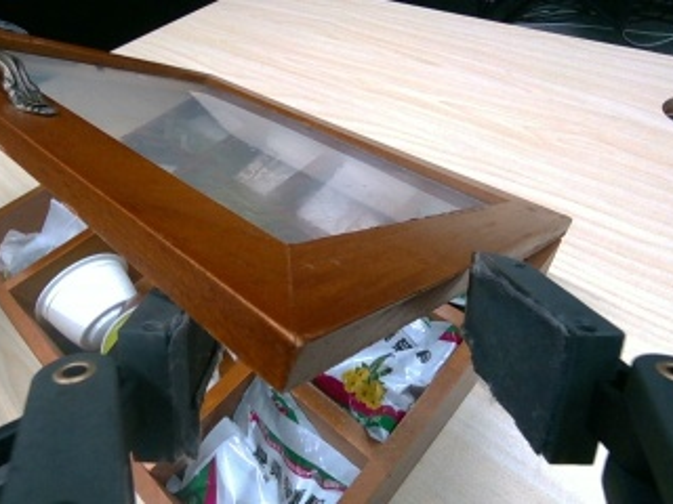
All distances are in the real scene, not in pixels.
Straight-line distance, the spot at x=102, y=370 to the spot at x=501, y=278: 69 mm.
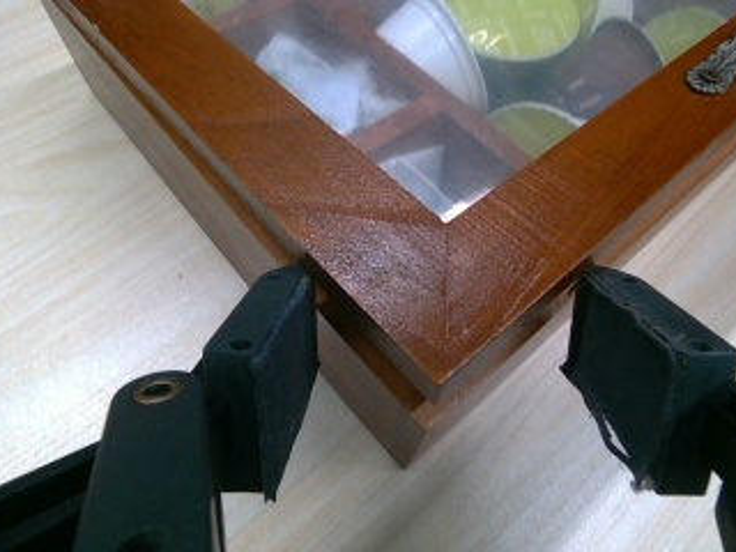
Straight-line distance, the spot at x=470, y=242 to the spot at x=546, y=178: 22 mm.
